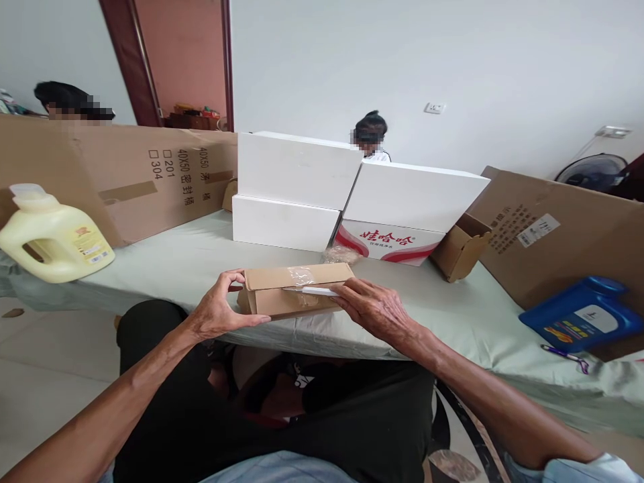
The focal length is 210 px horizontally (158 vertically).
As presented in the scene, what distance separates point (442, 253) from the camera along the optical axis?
77.4 cm

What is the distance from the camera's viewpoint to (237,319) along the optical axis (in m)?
0.305

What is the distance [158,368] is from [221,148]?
0.899 m

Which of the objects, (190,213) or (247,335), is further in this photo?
(190,213)

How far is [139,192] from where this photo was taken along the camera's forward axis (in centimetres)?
58.3

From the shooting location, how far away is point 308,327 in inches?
19.37

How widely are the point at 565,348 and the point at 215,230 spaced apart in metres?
1.121

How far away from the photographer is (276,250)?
741 mm

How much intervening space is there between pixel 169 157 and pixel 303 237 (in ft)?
1.770

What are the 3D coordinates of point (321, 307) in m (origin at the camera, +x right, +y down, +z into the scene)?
(-0.003, 0.154, 0.372)

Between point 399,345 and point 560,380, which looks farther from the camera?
point 560,380

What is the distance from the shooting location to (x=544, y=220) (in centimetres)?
71.8

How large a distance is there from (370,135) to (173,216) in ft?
3.732

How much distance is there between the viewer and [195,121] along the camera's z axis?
181.42 inches

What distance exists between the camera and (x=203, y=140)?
0.696 metres

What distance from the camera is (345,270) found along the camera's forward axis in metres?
0.428

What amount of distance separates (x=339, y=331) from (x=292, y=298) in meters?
0.227

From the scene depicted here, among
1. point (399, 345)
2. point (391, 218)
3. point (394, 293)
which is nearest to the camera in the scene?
point (399, 345)

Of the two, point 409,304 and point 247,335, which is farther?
point 409,304

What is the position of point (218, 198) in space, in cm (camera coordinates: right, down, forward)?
(-47.6, -25.8, 92.2)

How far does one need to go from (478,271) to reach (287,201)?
2.645ft

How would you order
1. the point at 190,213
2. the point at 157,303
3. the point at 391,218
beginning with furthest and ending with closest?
the point at 190,213 > the point at 391,218 > the point at 157,303

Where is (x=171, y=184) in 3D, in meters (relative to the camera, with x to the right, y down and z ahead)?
(-0.515, -0.255, 0.676)
